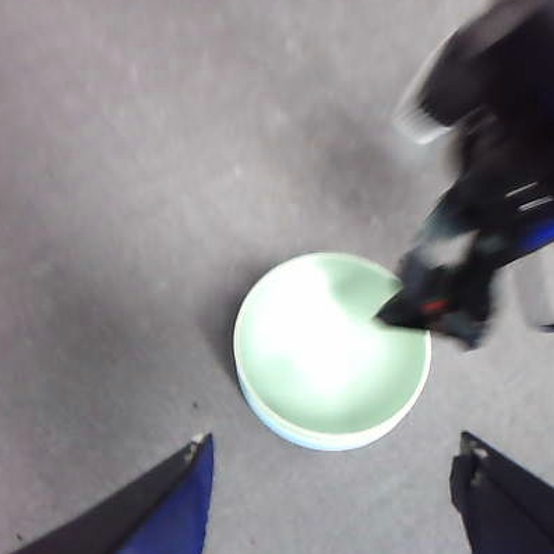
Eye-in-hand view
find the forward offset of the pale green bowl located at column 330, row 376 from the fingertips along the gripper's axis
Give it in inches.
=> 13.4 inches
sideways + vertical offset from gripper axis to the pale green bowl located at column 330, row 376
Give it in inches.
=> left 0.2 inches and down 5.5 inches
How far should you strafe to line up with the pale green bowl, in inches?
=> left 0.2 inches
